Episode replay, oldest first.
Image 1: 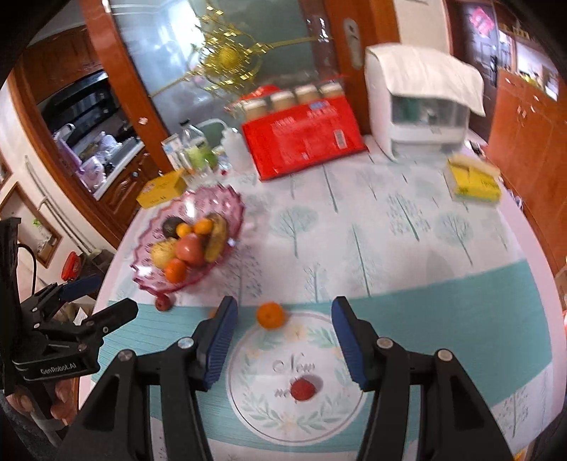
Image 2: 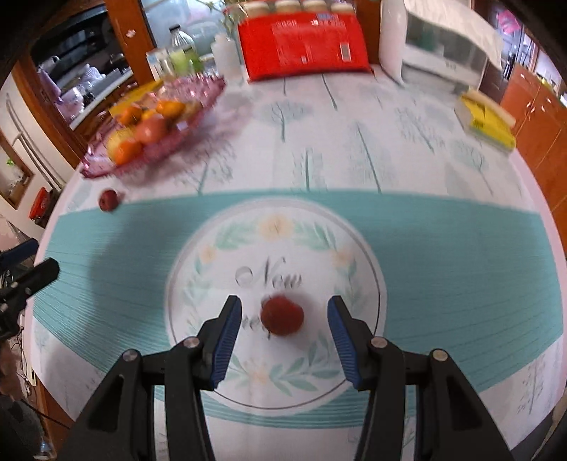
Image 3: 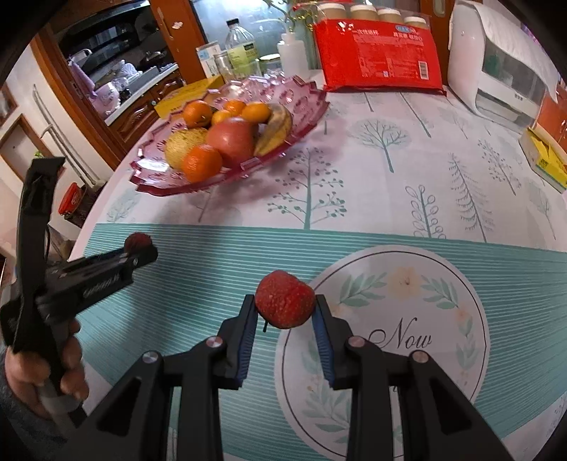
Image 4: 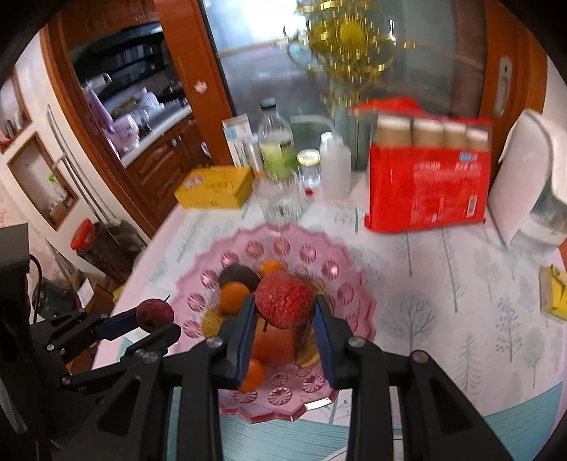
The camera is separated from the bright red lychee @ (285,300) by 99 millimetres.
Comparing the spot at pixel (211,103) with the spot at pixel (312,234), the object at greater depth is the spot at pixel (211,103).
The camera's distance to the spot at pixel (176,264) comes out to 412 millimetres.
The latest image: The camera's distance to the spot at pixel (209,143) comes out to 576 millimetres.
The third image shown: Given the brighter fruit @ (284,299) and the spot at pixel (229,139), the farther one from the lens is the spot at pixel (229,139).
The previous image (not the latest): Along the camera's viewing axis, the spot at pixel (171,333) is 185 millimetres out.
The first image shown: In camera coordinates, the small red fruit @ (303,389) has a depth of 221 millimetres.
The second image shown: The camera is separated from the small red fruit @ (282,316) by 146 millimetres.
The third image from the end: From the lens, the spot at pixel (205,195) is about 238 millimetres away.
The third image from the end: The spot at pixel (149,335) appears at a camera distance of 171 millimetres.
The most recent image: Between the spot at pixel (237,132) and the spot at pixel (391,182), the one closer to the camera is the spot at pixel (391,182).
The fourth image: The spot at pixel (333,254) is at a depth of 298 millimetres.
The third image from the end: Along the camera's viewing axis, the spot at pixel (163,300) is 186 millimetres out.
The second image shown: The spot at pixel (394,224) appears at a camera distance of 200 millimetres.
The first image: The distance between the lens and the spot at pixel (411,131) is 378 millimetres.
